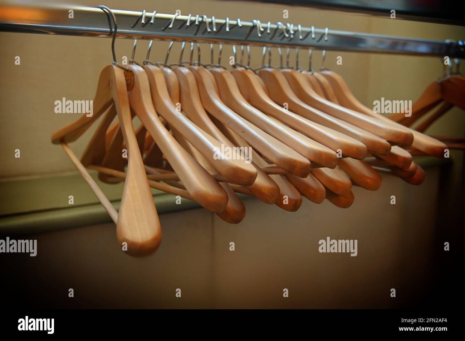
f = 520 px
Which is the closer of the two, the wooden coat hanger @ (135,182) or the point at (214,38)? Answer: wooden coat hanger @ (135,182)
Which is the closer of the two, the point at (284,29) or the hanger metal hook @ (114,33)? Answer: hanger metal hook @ (114,33)
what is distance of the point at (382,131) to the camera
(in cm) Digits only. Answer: 59.9
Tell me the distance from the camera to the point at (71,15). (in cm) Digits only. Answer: 58.8
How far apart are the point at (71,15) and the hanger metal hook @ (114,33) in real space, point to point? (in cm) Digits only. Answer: 5.1
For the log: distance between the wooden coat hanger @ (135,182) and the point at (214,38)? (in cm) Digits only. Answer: 25.8
